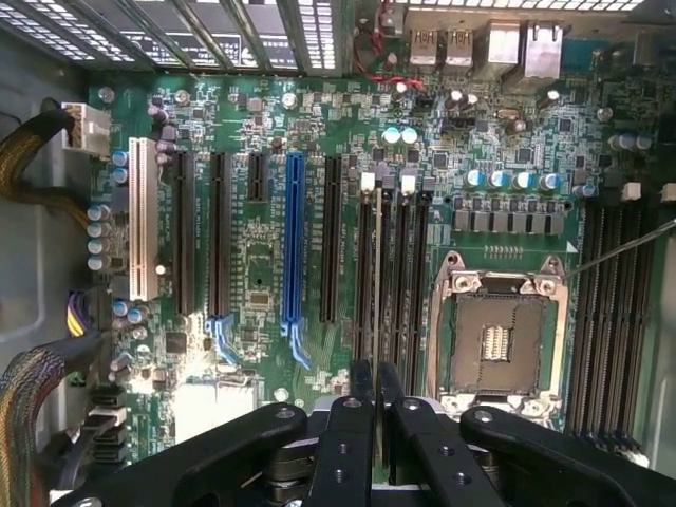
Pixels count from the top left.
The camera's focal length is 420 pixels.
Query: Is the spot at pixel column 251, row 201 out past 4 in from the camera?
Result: Yep.
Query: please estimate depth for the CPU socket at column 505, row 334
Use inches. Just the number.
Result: 9
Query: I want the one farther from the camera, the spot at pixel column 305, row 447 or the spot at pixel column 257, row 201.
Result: spot at pixel column 257, row 201
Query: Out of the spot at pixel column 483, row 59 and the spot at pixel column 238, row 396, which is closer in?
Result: spot at pixel column 483, row 59
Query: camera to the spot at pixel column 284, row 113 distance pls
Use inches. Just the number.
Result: 9
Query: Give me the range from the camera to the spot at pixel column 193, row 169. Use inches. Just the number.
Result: 9
